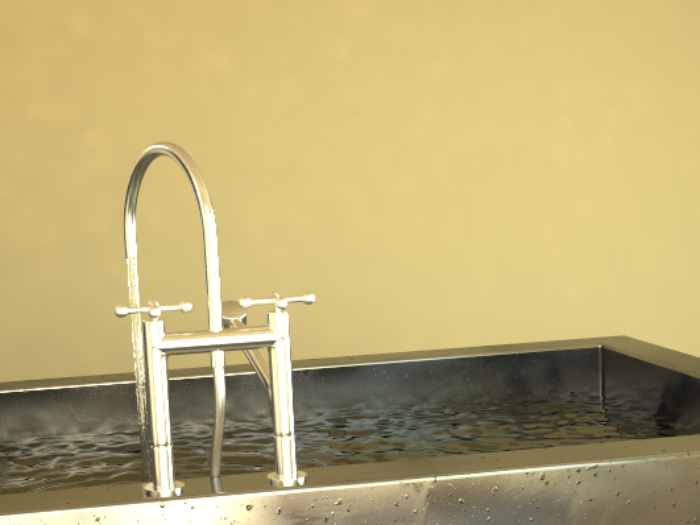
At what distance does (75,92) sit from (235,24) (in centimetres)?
70

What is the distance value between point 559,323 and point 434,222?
2.35 feet

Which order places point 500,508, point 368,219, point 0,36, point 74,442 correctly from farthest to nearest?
point 368,219, point 0,36, point 74,442, point 500,508

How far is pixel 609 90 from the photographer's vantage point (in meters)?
5.10

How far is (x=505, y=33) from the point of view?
197 inches

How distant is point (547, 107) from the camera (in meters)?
5.05

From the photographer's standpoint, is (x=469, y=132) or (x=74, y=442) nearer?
(x=74, y=442)

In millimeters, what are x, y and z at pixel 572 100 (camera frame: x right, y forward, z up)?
(943, 5075, 684)

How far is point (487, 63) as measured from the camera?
16.4 feet

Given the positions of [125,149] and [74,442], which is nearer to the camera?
[74,442]

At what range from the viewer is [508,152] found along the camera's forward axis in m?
5.04

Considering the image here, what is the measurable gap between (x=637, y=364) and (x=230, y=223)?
265 cm

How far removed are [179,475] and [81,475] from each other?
182 millimetres

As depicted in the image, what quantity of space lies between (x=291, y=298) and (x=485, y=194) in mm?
3568

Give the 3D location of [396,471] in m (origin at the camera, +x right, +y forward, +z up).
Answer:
(0.06, 1.57, -0.28)

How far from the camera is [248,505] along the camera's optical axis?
58.9 inches

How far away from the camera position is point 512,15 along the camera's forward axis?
5.00 metres

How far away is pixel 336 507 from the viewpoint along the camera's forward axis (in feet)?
4.99

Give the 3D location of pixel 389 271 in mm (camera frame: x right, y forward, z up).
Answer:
(165, 4970, -38)

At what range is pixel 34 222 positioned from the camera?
15.3 feet

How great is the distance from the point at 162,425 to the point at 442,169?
3.59 meters

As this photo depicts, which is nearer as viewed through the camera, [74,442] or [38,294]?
[74,442]

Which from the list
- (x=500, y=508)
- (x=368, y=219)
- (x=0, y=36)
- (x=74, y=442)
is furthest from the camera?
(x=368, y=219)
